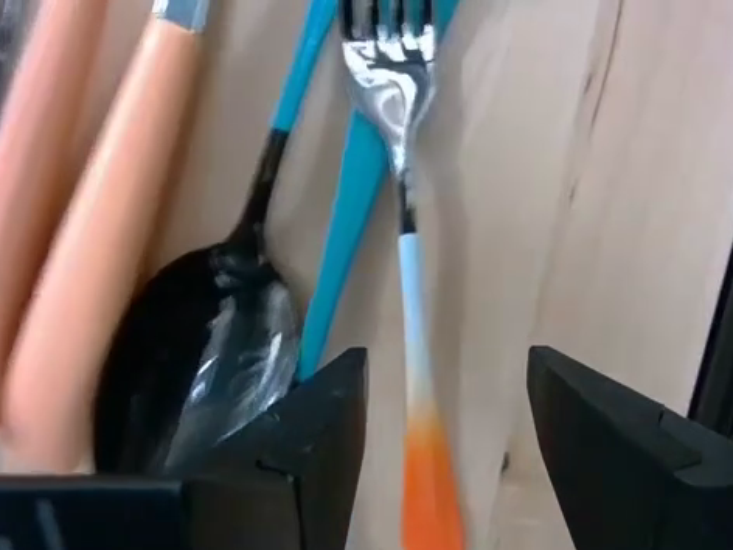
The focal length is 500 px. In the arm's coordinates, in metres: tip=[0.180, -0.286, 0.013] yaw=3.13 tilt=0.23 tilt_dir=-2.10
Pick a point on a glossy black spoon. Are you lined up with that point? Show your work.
Glossy black spoon: at (225, 336)
Spot straight below the gripper: (433, 339)
Gap right in the image ~ -0.054 m
Gap up in the image ~ 0.003 m
Image right, in the arm's axes = (cos(yaw), sin(yaw)) = (cos(3.13), sin(3.13)) = (-1.000, 0.012)
Image up, in the arm's axes = (-sin(yaw), cos(yaw)) = (-0.012, -1.000)
Move = gap right * image right + gap up * image up = -0.054 * (-1.000, 0.012) + 0.003 * (-0.012, -1.000) = (0.054, -0.004) m
New position = tip + move = (0.180, -0.286) + (0.054, -0.004) = (0.234, -0.290) m
Length of the move = sqrt(0.054**2 + (-0.004)**2) = 0.054 m
Lined up (within 0.02 m)? 0.054 >= 0.02, so no
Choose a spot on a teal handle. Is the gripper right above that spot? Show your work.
Teal handle: at (350, 185)
Spot straight below the gripper: (433, 339)
Gap right in the image ~ -0.021 m
Gap up in the image ~ 0.041 m
Image right, in the arm's axes = (cos(yaw), sin(yaw)) = (cos(3.13), sin(3.13)) = (-1.000, 0.012)
Image up, in the arm's axes = (-sin(yaw), cos(yaw)) = (-0.012, -1.000)
Move = gap right * image right + gap up * image up = -0.021 * (-1.000, 0.012) + 0.041 * (-0.012, -1.000) = (0.021, -0.041) m
New position = tip + move = (0.180, -0.286) + (0.021, -0.041) = (0.201, -0.327) m
Length of the move = sqrt(0.021**2 + (-0.041)**2) = 0.046 m
Lined up (within 0.02 m)? 0.046 >= 0.02, so no
